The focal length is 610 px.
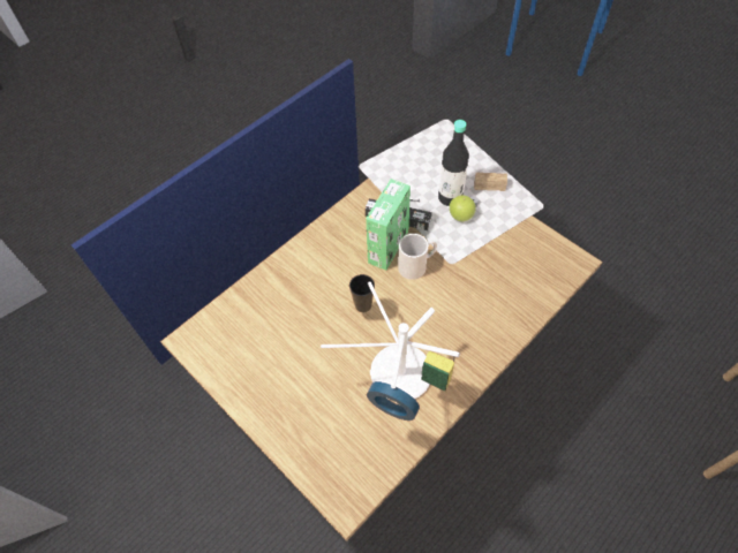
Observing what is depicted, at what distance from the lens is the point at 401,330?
135.2cm

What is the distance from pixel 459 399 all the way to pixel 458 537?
2.112 ft

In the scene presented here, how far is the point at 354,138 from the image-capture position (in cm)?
230.3

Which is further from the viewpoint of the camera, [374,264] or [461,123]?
[374,264]

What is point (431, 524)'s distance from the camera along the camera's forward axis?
1936mm

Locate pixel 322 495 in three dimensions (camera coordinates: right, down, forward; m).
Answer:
(-0.108, 0.509, 1.409)

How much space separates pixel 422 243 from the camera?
1.686 metres

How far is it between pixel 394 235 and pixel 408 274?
0.118 m

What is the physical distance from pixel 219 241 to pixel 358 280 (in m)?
0.707

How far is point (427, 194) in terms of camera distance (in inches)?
74.37

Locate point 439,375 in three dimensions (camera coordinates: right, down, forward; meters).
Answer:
(0.161, 0.223, 1.375)

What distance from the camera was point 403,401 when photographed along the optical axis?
1235mm

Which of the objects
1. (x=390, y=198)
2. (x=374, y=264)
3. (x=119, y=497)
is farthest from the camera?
(x=119, y=497)

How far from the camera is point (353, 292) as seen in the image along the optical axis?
1580 mm

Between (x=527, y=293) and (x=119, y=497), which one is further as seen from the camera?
(x=119, y=497)

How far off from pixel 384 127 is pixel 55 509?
2.056 m

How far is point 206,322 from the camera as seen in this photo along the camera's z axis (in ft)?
5.463

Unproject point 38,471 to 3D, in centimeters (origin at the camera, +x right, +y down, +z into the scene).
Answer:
(-111.7, 66.1, 205.5)

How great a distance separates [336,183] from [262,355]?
989 millimetres

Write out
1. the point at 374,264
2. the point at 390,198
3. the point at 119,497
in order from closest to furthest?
the point at 390,198 → the point at 374,264 → the point at 119,497

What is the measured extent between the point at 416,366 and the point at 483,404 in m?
0.684

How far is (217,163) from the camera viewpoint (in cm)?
183.3
